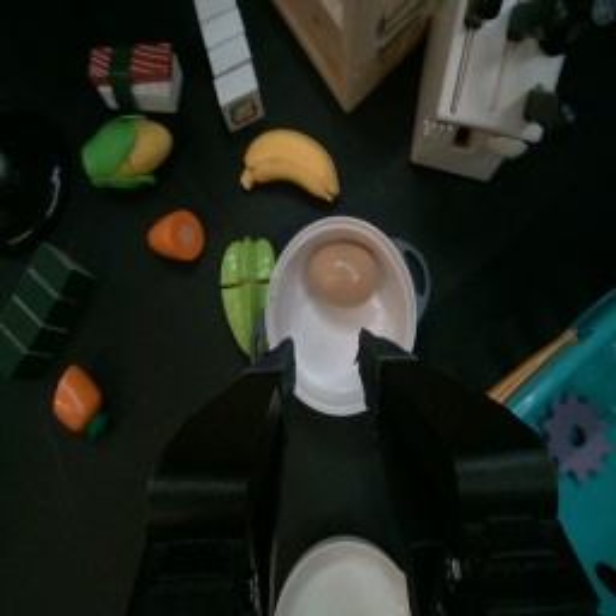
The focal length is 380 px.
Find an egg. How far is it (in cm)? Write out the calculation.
Pixel: (345, 275)
Opposite edges: (306, 274), (376, 274)
Size in pixels = 376 - 306 = 70 px
Real size ~ 5.8 cm
Depth = focal length * real size / size in pixels = 380 * 5.8 / 70 = 31.5 cm
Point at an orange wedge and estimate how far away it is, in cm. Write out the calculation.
Pixel: (181, 237)
Opposite edges: (147, 234), (203, 234)
Size in pixels = 203 - 147 = 56 px
Real size ~ 4.9 cm
Depth = focal length * real size / size in pixels = 380 * 4.9 / 56 = 33.3 cm
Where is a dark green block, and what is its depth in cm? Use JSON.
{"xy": [61, 273], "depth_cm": 33.6}
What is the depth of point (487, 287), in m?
0.344
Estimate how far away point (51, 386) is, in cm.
35.5
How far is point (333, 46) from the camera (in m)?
0.323
